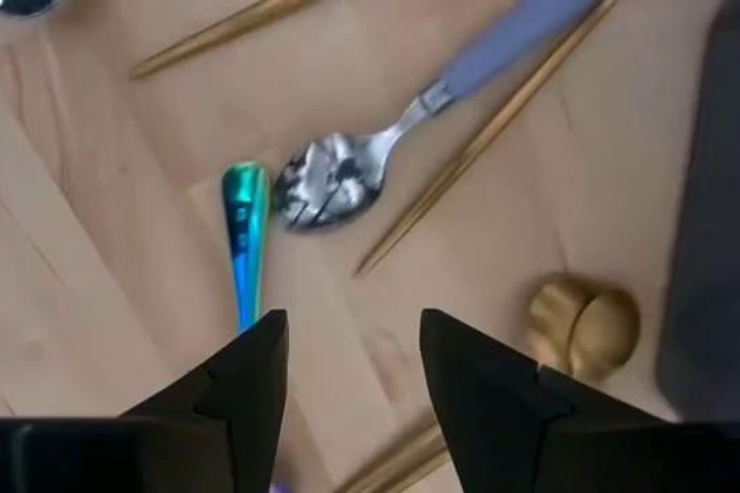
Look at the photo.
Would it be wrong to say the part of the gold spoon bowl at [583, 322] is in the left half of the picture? yes
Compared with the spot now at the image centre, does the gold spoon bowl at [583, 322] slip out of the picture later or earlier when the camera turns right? later
